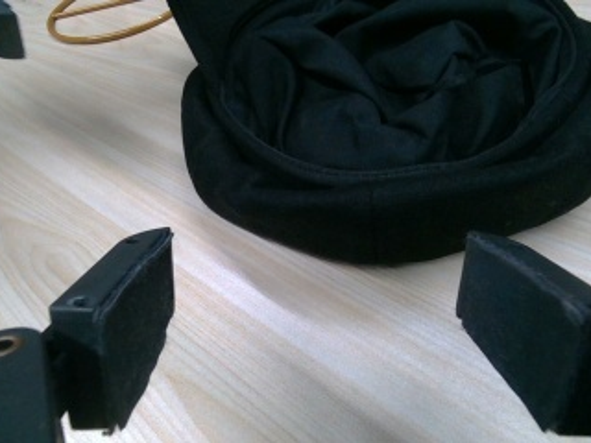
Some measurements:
Input: what is distance of point (47, 220) to the camera
1. 22.6 centimetres
2. 6.7 centimetres
3. 12.3 centimetres
Output: 1
Input: How long would a straight line from point (248, 272) to point (228, 170) be?
1. 8.0 centimetres
2. 4.8 centimetres
3. 1.7 centimetres
4. 2.8 centimetres
Output: 2
Input: From the camera's point of view, which is nearer: point (287, 253) or point (37, 231)?
1. point (37, 231)
2. point (287, 253)
Output: 2
Input: Between point (248, 272) and point (119, 56), which is nearer the lens?
1. point (119, 56)
2. point (248, 272)
Output: 2
Input: What's the depth to point (575, 130)?
1. 15.0 centimetres
2. 8.3 centimetres
Output: 1
Input: i need the depth for point (228, 170)
1. 26.0 centimetres
2. 17.6 centimetres
Output: 2
